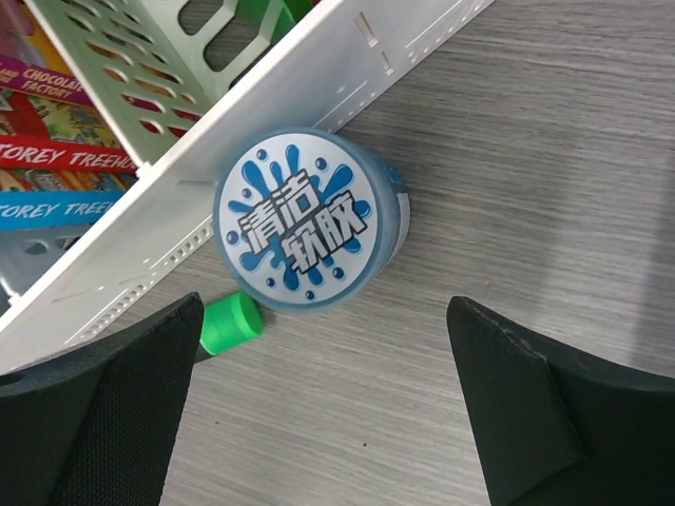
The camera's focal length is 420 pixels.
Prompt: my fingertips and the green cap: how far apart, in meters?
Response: approx. 0.088 m

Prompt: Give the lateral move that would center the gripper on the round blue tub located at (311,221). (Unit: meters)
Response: left by 0.006 m

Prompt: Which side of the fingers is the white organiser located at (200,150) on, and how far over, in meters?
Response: left by 0.041 m

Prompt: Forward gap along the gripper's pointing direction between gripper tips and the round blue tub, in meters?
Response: approx. 0.017 m

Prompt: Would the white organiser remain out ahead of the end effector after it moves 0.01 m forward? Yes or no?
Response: yes

